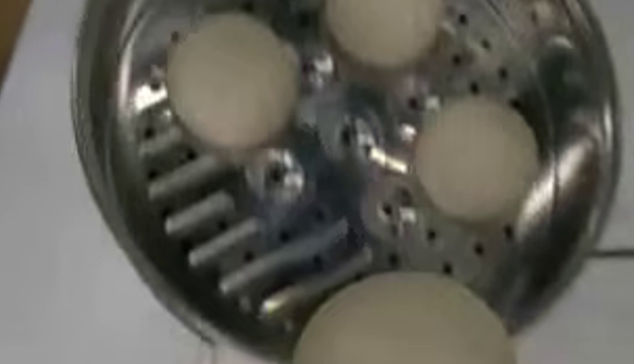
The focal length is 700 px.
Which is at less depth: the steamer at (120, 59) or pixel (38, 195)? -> The steamer at (120, 59) is in front.
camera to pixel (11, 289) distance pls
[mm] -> I'd estimate 523 millimeters.
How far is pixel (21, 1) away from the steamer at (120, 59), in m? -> approx 1.098 meters
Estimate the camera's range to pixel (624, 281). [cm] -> That's 59.0 centimeters.
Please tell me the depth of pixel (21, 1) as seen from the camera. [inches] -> It's roughly 54.2 inches from the lens.
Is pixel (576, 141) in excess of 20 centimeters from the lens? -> Yes
